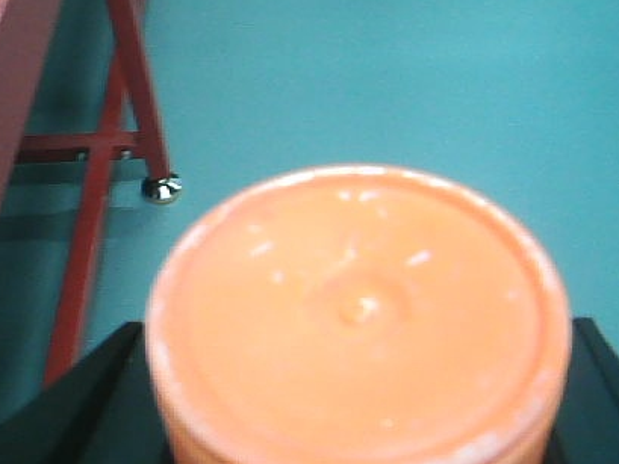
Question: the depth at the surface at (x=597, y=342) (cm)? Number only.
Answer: 12.0

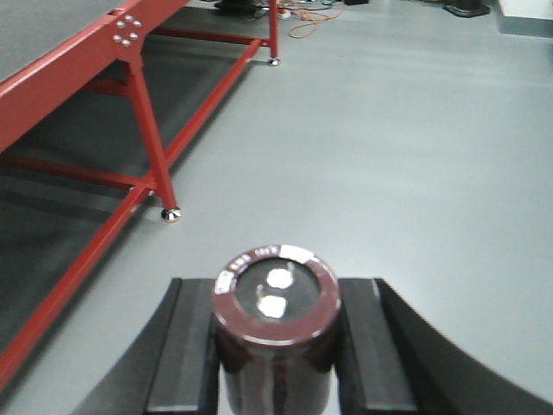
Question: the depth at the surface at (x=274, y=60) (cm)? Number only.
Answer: 255.7

